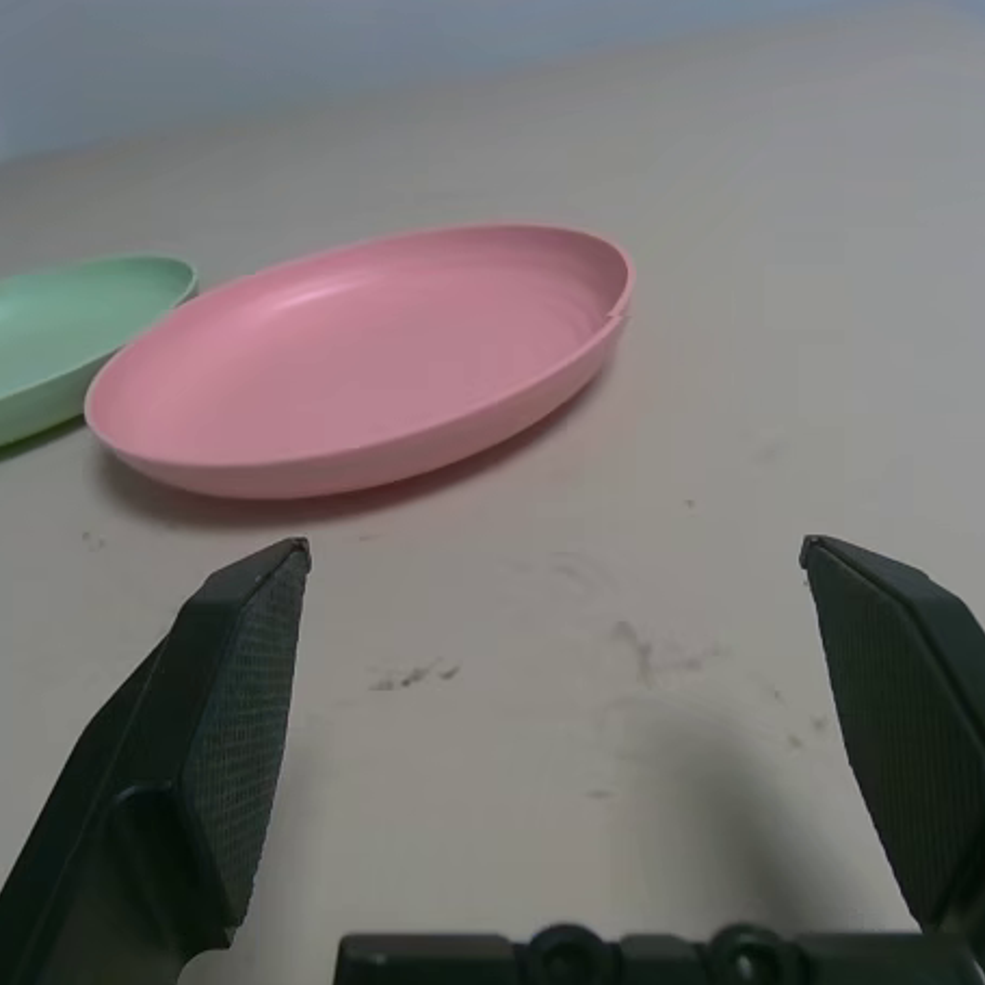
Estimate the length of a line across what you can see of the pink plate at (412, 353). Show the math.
Real size ≈ 18.1 cm
Endpoints: (95, 432), (626, 300)
Apparent size = √((626 − 95)² + (432 − 300)²) = 547 px
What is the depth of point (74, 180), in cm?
75.1
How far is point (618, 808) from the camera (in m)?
0.158
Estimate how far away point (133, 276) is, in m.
0.428
